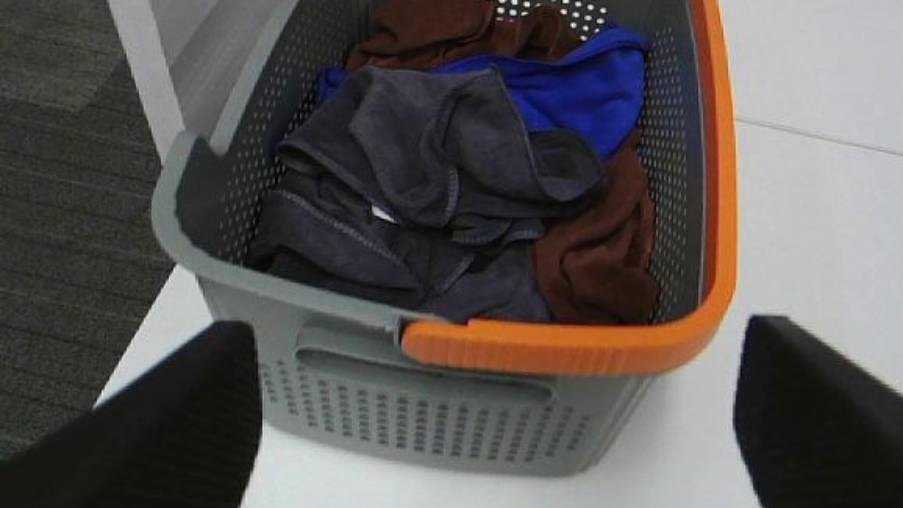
The grey basket @ 467,418 vs. the brown cloth @ 600,254 — which is nearer the gripper?
Answer: grey basket
Lateral shift needed to align the end effector with the towel @ 421,164? Give it in mm. Leave out the unit. Count right as positive.
Answer: -44
how much further does the gripper need to advance to be level with the towel @ 421,164
Give it in mm. Leave out the unit.
Answer: 370
